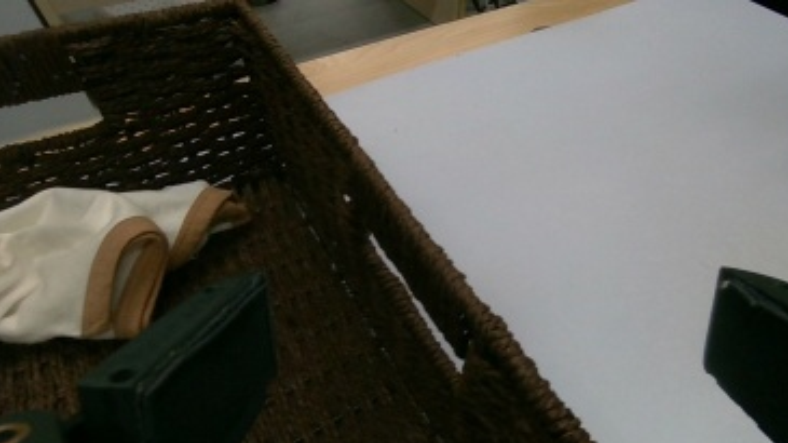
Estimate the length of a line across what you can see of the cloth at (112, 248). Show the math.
Physical size ≈ 7.3 cm
Opposite edges: (108, 193), (119, 337)
Size in the image = √((119 − 108)² + (337 − 193)²) = 144 px
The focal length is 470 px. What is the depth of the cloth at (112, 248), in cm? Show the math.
Distance from the camera = focal length × physical size ÷ size in the image = 470 × 7.3 ÷ 144 = 23.8 cm
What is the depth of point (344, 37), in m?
1.654
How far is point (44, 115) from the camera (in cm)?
112.8
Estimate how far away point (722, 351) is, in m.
0.085
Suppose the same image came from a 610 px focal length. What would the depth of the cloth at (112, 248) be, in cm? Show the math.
Distance from the camera = focal length × physical size ÷ size in the image = 610 × 7.3 ÷ 144 = 30.9 cm
